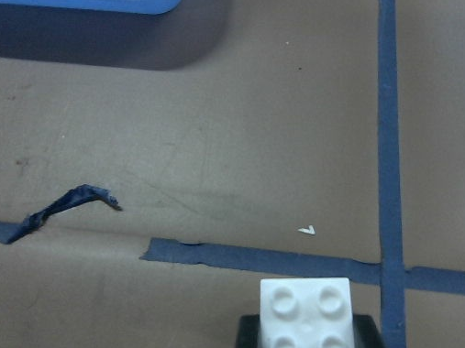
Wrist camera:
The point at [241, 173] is 0.0 centimeters above the table.
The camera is 17.9 centimeters above the table.
